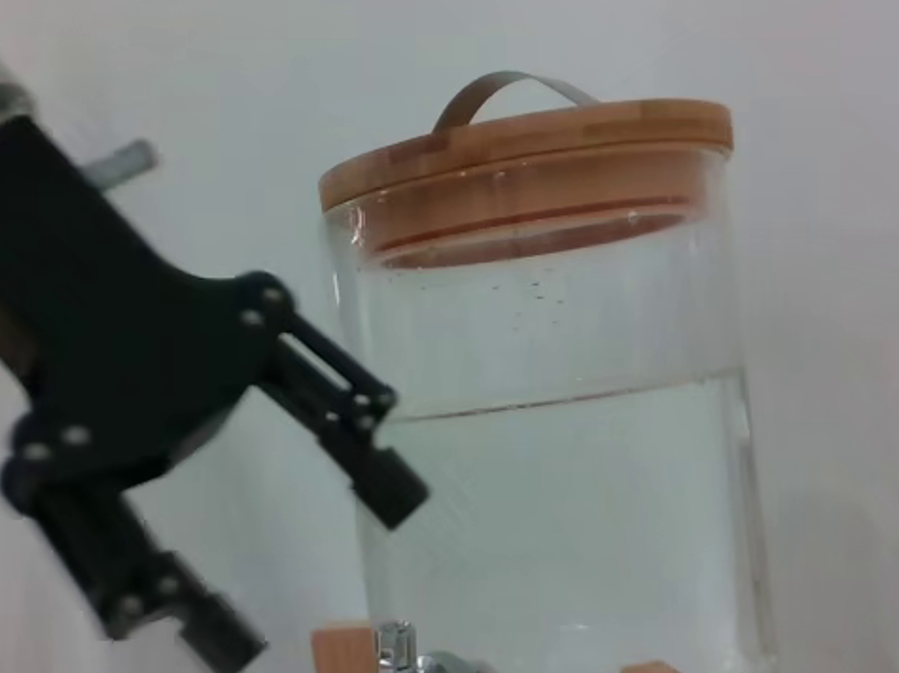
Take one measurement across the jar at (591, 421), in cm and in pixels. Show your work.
Actual size ≈ 12.8 cm
Opposite edges: (388, 438), (748, 409)
Size in pixels = √((748 - 388)² + (438 - 409)²) = 361 px
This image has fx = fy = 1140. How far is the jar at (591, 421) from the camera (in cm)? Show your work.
Distance from the camera = focal length · actual size / size in pixels = 1140 · 12.8 / 361 = 40.4 cm
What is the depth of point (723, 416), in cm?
39.6
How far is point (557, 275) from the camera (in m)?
0.382
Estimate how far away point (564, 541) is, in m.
0.387
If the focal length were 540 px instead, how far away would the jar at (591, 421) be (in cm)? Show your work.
Distance from the camera = focal length · actual size / size in pixels = 540 · 12.8 / 361 = 19.1 cm
